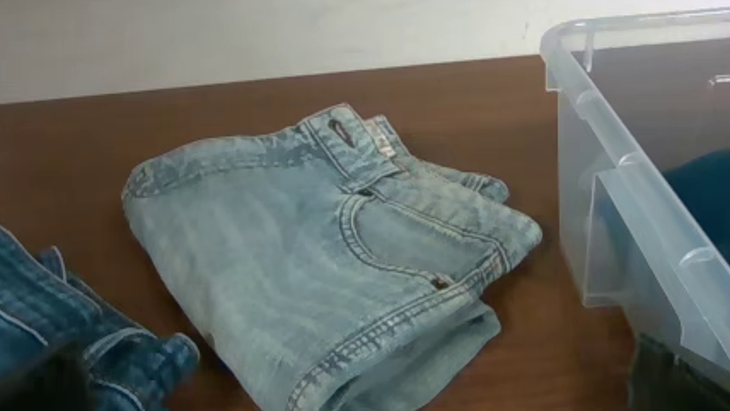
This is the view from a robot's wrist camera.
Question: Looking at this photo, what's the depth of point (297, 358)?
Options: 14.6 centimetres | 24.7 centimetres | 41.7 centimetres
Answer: 24.7 centimetres

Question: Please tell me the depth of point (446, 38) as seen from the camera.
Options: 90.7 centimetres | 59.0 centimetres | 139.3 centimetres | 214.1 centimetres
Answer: 59.0 centimetres

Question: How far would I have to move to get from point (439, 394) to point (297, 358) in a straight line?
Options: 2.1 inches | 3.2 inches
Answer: 3.2 inches

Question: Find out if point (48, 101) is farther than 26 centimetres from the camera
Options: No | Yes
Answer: Yes

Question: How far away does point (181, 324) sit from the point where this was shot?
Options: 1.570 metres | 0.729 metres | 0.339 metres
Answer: 0.339 metres

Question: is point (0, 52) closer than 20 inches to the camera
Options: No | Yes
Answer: No

